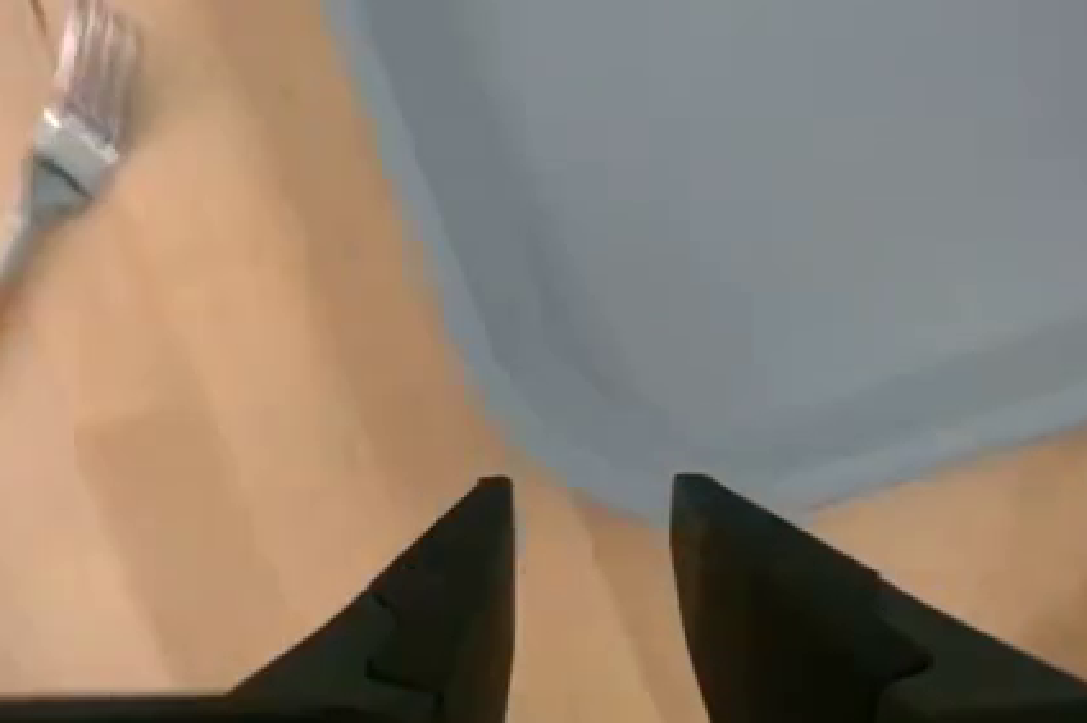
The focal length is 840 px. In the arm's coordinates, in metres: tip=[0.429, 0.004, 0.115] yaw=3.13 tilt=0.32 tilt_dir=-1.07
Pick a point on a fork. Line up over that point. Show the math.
Fork: pixel (73, 157)
Spot straight below the gripper: (633, 411)
Gap right in the picture ≈ -0.163 m
Gap up in the picture ≈ 0.071 m
Picture right, in the arm's axes = (cos(yaw), sin(yaw)) = (cos(3.13), sin(3.13)) = (-1.000, 0.012)
Picture up, in the arm's axes = (-sin(yaw), cos(yaw)) = (-0.012, -1.000)
Move = gap right × picture right + gap up × picture up = -0.163 × (-1.000, 0.012) + 0.071 × (-0.012, -1.000) = (0.162, -0.073) m
New position = tip + move = (0.429, 0.004) + (0.162, -0.073) = (0.591, -0.069) m
Length of the move = √(0.162² + (-0.073)²) = 0.178 m
Lined up before moving (within 0.02 m)? 0.178 ≥ 0.02, so no
